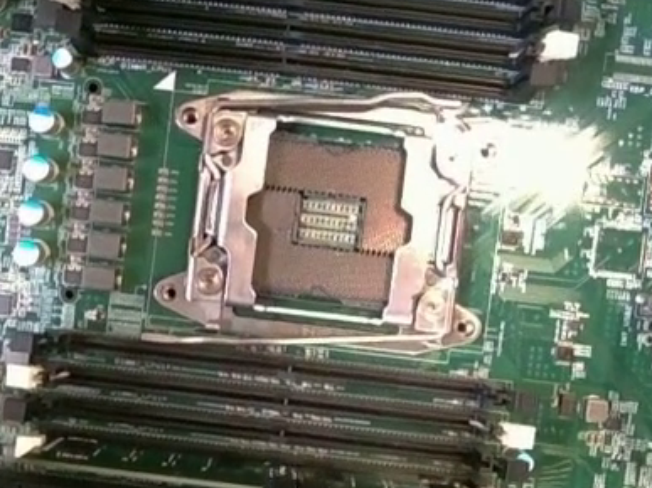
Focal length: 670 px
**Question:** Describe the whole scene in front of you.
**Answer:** A green circuit board fills the view, with a metal-framed processor socket near the middle and no chip in it. Rows of long, dark slots run above and below the socket, and a column of small grey blocks and round, shiny components sits to its left. A bright glare washes out part of the board to the right of the socket.

**Question:** what is distance of point [312, 382] to the camera
Answer in cm. Digits only.
**Answer:** 20.6

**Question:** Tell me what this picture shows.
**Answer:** It shows a green computer circuit board with an empty processor socket in a metal frame and dark memory slots on two sides of it.

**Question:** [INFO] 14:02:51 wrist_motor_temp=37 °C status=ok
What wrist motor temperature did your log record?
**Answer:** The log recorded a wrist motor temperature of 37 °C.

**Question:** If you measured straight from point [374, 325] to point [16, 115] with a ruler, what would you get (cm)? Digits only.
**Answer:** 13.2

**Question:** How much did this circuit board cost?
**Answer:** I can't tell its price from a photo.

